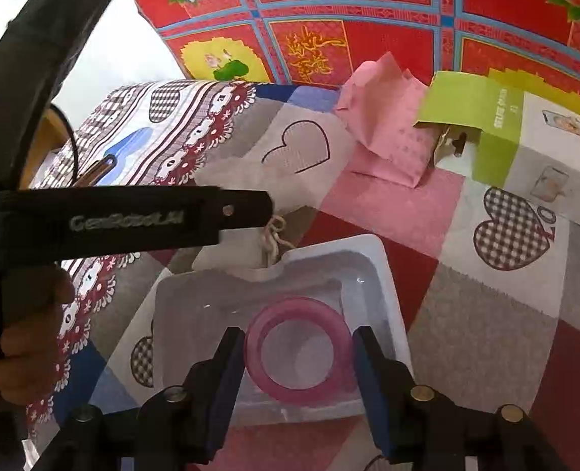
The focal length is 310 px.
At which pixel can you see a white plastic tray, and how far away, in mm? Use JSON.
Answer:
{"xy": [382, 270], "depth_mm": 146}

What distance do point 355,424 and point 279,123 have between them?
223 millimetres

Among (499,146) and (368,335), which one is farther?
(499,146)

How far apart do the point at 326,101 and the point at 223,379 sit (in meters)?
0.233

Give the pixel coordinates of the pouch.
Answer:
(228, 252)

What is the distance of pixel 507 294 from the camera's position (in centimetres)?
13.0

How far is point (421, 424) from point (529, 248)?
13.4cm

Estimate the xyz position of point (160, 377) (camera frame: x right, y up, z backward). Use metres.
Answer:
(-0.074, -0.078, -0.150)

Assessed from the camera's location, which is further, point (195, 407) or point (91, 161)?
point (91, 161)

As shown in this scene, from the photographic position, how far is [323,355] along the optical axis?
141mm

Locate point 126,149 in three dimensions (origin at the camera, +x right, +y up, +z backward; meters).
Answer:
(-0.183, 0.099, -0.305)

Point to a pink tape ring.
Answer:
(300,309)

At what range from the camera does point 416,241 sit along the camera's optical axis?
6.37 inches

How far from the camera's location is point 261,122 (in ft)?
0.834

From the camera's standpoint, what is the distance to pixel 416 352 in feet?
0.429

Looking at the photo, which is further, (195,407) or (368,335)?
(368,335)

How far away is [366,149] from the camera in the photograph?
0.207 meters

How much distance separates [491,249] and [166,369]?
0.194 m

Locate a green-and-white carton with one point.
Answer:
[553,159]

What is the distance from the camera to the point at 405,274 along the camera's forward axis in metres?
0.154

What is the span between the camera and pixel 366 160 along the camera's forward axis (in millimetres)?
201
